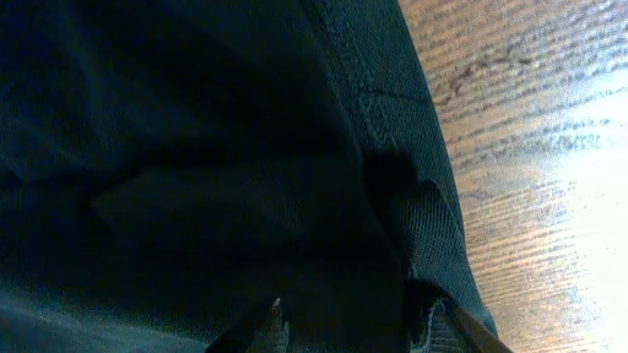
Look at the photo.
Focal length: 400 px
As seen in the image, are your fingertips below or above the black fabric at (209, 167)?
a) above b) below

b)

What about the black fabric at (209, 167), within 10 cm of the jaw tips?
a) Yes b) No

a)

